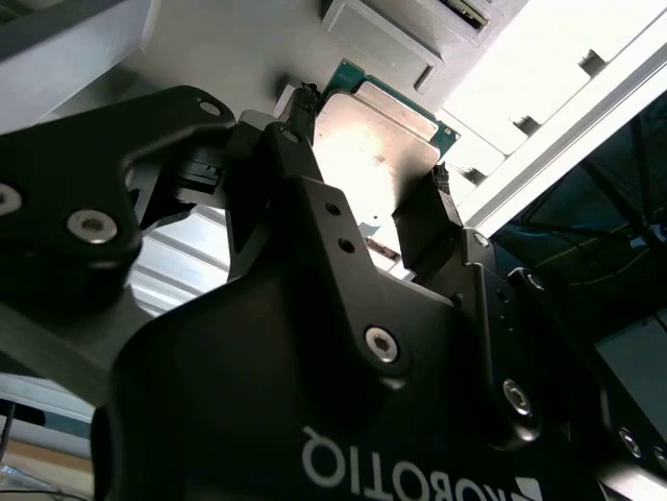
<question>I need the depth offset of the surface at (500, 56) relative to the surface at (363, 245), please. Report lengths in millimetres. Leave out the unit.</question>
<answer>117</answer>
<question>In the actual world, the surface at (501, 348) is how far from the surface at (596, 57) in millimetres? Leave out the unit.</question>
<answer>192</answer>
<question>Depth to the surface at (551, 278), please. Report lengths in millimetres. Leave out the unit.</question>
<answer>1464</answer>
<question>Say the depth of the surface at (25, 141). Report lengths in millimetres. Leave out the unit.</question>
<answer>72</answer>
